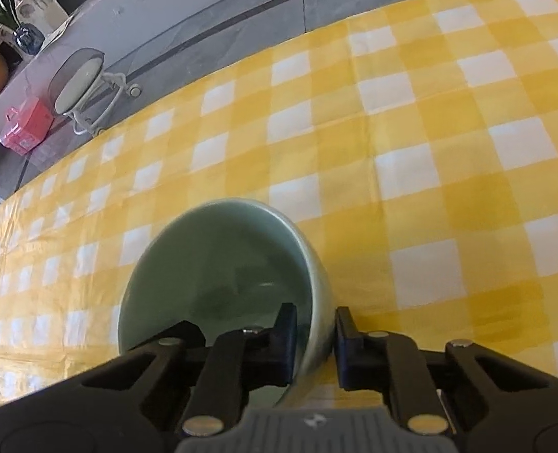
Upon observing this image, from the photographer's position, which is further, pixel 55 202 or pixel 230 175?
pixel 55 202

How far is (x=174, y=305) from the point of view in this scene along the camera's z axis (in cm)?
15.7

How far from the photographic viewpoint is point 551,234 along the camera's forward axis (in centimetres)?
13.4

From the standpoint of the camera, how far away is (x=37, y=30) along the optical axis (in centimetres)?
142.9

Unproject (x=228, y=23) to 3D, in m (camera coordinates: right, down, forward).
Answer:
(-0.186, -0.696, 1.180)

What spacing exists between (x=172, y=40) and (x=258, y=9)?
1.324 ft

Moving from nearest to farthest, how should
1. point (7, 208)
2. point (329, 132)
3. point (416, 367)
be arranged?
point (416, 367), point (329, 132), point (7, 208)

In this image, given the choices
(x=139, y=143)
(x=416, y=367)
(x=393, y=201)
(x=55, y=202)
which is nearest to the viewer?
(x=416, y=367)

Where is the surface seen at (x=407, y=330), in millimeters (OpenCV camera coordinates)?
(53, 44, 149)

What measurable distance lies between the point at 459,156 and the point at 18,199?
0.51 metres

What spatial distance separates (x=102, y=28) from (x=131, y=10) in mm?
170

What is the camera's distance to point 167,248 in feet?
0.49

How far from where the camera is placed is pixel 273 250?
14.4 centimetres

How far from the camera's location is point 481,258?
0.15 meters

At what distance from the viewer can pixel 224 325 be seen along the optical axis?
16.6 centimetres

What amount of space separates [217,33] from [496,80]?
1203 mm

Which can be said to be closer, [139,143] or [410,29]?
[410,29]

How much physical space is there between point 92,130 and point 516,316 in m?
1.35

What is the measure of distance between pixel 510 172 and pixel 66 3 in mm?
2046

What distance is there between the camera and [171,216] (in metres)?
0.25

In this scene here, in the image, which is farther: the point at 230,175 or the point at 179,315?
the point at 230,175

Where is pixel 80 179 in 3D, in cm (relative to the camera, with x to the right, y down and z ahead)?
(-19.8, -4.6, 34.2)

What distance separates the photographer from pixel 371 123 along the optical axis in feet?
0.66
